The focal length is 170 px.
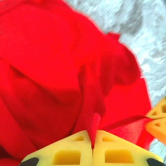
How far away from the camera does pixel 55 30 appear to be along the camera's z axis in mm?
207

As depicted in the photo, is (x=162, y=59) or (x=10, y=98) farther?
(x=162, y=59)

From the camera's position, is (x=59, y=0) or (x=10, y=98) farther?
(x=59, y=0)

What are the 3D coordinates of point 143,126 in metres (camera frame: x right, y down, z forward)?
(0.066, 0.047, 0.188)

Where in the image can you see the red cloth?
[96,124]

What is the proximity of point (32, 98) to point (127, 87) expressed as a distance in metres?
0.17

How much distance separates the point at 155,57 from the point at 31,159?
0.43 metres

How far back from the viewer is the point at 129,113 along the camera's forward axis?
0.937ft

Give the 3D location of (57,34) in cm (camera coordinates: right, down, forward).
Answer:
(-3.0, -5.9, 20.7)

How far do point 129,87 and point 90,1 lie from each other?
0.17 meters

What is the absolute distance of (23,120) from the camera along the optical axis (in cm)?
17.6

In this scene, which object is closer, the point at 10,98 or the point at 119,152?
the point at 119,152

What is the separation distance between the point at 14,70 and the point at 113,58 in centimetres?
15.0

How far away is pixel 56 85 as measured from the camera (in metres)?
0.19

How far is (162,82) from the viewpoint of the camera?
437 mm

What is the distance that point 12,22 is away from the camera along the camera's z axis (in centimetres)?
19.4

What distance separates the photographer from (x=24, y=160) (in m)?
0.06

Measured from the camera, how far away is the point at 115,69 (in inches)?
10.85
